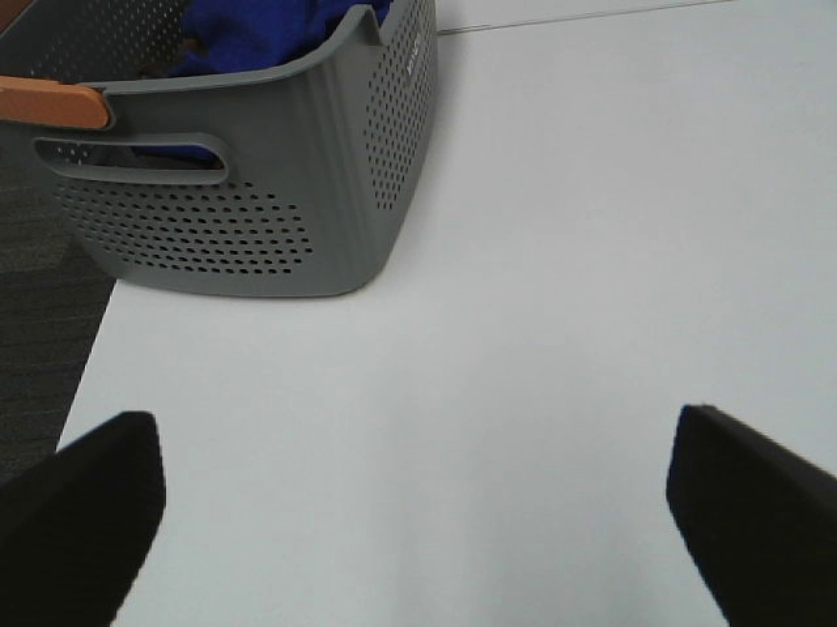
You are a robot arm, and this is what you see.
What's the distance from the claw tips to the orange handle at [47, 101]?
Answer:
The orange handle at [47, 101] is 31.1 centimetres away.
